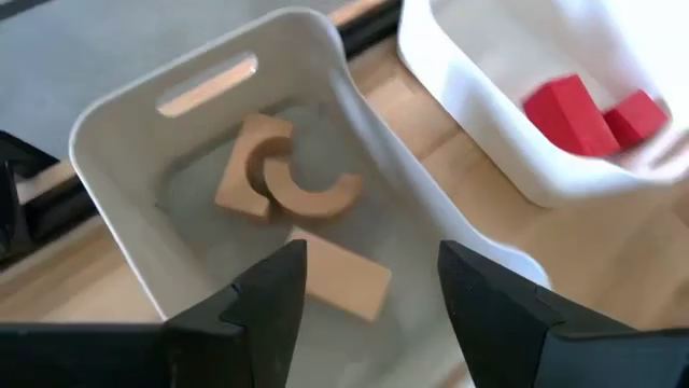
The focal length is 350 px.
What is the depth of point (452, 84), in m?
0.24
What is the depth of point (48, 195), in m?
0.20
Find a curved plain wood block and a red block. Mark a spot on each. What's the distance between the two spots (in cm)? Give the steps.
Curved plain wood block: at (312, 205), depth ≈ 20.5 cm
Red block: at (637, 118), depth ≈ 24.2 cm
Gap across the image ≈ 23.3 cm
Depth gap = 24.2 - 20.5 = 3.7 cm
Total distance = √(gap across the image² + depth gap²) = √(23.3² + 3.7²) = 23.6 cm
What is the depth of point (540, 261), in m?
0.24
